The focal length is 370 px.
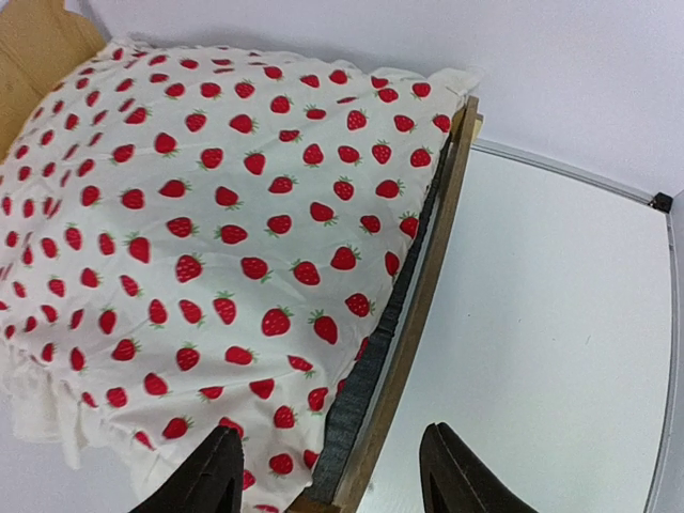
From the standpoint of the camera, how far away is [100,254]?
0.712 feet

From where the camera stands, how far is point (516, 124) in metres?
0.392

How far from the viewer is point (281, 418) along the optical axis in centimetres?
22.3

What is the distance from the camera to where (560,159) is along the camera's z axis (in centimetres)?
41.9

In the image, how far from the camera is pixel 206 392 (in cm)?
21.7

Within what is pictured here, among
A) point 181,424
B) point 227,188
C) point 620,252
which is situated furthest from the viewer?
point 620,252

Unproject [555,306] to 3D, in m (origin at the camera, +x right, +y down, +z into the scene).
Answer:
(0.234, 0.052, 0.339)

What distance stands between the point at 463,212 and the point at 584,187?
18.0 cm

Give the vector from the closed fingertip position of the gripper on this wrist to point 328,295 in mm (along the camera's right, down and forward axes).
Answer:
(-3, -28, 136)

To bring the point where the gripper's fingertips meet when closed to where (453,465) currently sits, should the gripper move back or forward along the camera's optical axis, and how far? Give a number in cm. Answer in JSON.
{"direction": "back", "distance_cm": 2.2}

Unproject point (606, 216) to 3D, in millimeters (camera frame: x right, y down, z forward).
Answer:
(340, -51, 372)

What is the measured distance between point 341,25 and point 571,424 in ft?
1.557

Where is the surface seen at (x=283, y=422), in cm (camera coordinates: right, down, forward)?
(-3.3, 10.9, 22.3)

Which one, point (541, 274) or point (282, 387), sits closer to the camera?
point (282, 387)

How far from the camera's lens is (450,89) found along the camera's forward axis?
0.964 ft

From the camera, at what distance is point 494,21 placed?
0.276 metres

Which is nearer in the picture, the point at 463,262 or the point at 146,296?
the point at 146,296

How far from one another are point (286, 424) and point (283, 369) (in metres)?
0.042

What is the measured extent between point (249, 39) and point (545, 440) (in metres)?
0.541

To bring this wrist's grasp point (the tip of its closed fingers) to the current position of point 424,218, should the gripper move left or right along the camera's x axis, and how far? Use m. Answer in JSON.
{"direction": "right", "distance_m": 0.072}

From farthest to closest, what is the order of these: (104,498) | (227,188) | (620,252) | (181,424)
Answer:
(620,252)
(104,498)
(227,188)
(181,424)

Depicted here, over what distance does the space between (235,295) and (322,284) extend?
0.180ft

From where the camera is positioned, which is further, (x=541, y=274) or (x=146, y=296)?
(x=541, y=274)

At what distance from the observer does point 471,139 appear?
0.981 ft

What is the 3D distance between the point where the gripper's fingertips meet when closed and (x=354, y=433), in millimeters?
157

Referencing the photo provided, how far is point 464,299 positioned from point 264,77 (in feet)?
0.909

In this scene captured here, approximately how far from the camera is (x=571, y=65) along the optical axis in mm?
286
